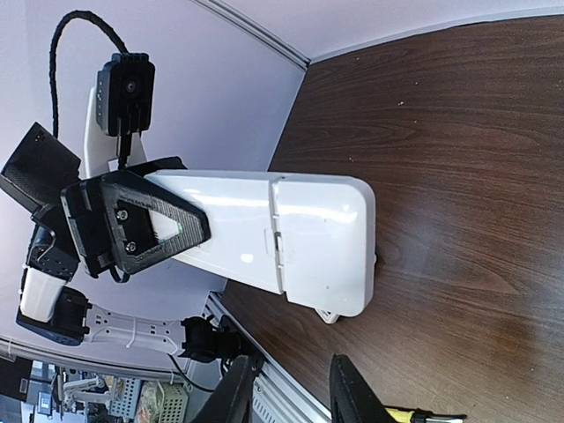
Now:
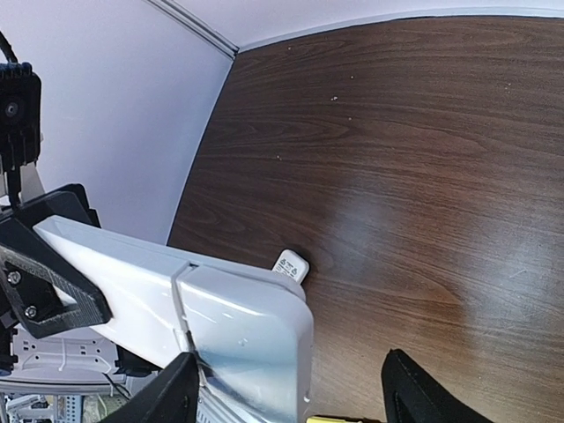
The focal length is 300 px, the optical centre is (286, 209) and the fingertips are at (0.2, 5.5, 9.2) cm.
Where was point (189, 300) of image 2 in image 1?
[282, 197]
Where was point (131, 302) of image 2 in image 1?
[230, 218]
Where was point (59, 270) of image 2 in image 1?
[168, 199]
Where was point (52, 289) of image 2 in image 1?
[151, 229]
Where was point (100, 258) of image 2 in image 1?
[207, 180]
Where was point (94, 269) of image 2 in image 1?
[200, 195]
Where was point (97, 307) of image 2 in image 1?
[200, 225]
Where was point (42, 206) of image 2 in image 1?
[150, 164]
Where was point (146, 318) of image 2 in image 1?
[241, 229]
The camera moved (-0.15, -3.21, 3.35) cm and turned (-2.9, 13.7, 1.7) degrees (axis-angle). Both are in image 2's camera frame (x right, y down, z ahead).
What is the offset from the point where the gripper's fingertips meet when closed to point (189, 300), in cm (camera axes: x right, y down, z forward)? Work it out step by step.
Same point in image 1: (282, 197)
Lens distortion: small
Without the rotation = (282, 197) rotated by (2.9, -13.7, -1.7) degrees = (208, 182)
Parallax in y = 182 − 300 = -118 px
Pixels from centre = 182 − 209 = -27 px
Depth = (focal length × move down − pixels from centre × move ahead) ÷ parallax = (300 × (-3.21) − (-27) × 3.35) ÷ (-118) = (-963 − (-90.45)) ÷ (-118) = -872.55 ÷ (-118) = 7.4 cm
Right of the camera ≈ -2.5 cm
Down from the camera ≈ 2.4 cm
From the fingertips = (right, down, depth) − fingertips = (-2.5, 2.4, 7.4) − (0.2, 5.5, 9.2) = (-2.7, -3.1, -1.8) cm
Between the fingers? no
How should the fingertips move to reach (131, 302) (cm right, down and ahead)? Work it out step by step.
Same point in image 1: (230, 218)
Lens distortion: too large to triangulate
Depth by eye ≈ 9.1 cm
Right of the camera ≈ -5.4 cm
Down from the camera ≈ 3.2 cm
From the fingertips = (right, down, depth) − fingertips = (-5.4, 3.2, 9.1) − (0.2, 5.5, 9.2) = (-5.6, -2.3, -0.1) cm
Between the fingers? no
